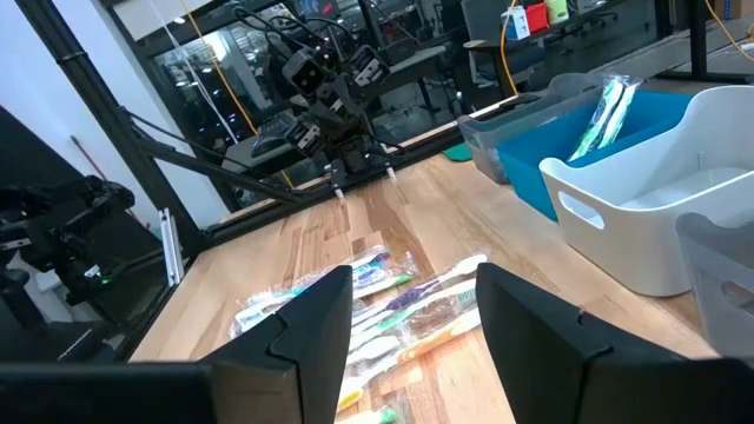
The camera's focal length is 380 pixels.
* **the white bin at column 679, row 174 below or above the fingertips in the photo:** above
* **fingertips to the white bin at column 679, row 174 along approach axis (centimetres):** 27.7
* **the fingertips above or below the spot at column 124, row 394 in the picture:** above
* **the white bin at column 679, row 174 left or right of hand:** right
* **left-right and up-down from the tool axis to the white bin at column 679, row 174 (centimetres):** right 28.7, down 4.3
